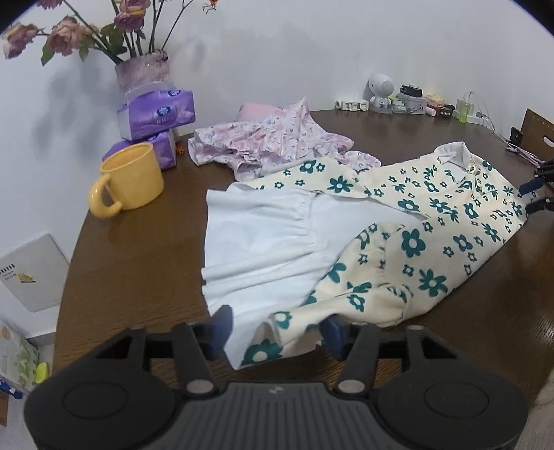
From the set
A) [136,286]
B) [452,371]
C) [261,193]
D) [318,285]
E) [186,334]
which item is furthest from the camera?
[261,193]

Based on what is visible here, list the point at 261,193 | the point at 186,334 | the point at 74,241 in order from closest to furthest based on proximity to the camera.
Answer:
the point at 186,334 → the point at 261,193 → the point at 74,241

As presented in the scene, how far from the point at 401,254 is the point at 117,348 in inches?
9.79

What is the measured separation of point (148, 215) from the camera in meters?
0.347

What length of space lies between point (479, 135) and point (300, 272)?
2.924 ft

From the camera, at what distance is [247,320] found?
0.697ft

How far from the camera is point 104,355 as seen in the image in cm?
7.0

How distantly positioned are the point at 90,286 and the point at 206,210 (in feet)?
0.611

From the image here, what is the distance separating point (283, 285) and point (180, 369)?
17.1 centimetres

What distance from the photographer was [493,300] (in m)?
0.206

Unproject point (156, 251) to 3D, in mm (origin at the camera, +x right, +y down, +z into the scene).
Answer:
(-145, 2, 289)

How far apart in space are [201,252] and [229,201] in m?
0.074

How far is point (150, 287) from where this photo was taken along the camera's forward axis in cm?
25.2

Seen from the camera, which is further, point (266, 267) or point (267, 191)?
point (267, 191)

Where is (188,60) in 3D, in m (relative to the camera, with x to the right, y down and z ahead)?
(-0.226, -0.485, 0.499)

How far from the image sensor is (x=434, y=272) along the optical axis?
0.221 metres

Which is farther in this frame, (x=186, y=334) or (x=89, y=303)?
(x=89, y=303)

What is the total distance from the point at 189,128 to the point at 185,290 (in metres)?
0.551

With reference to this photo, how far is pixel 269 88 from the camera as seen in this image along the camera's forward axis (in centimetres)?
62.5

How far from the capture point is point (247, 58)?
54.7cm

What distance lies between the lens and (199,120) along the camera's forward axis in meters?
0.619

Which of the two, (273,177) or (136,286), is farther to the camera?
(273,177)

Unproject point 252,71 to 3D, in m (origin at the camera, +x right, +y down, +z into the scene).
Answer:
(-0.065, -0.486, 0.576)
